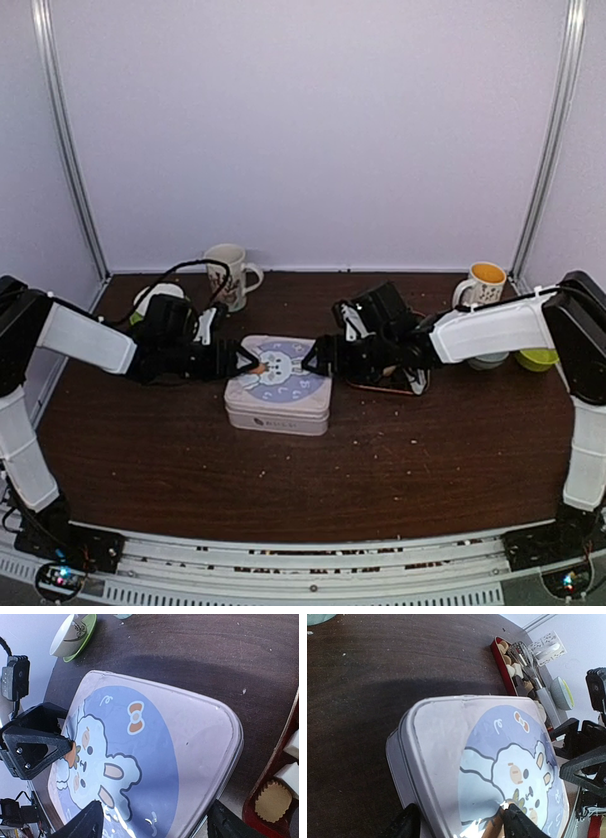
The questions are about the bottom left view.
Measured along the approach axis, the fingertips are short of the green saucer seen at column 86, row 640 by 28.7 cm.
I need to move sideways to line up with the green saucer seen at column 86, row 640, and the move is 15.0 cm to the left.
